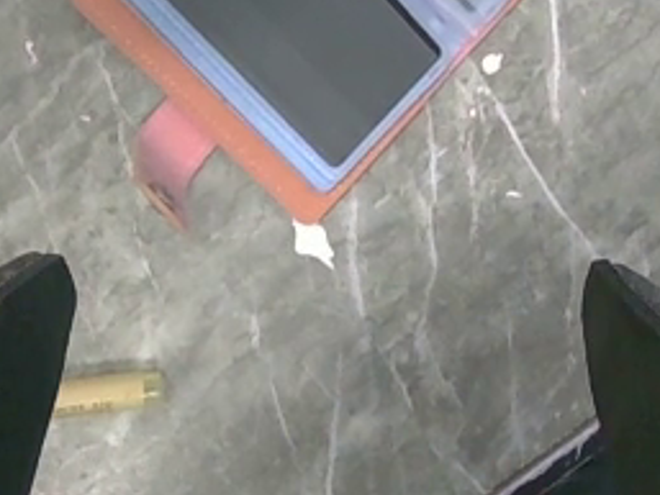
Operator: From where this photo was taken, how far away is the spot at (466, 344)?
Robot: 35.4 cm.
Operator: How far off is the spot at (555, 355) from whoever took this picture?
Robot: 36.6 cm.
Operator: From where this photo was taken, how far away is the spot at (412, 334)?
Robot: 34.7 cm.
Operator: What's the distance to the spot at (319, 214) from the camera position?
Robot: 32.8 cm.
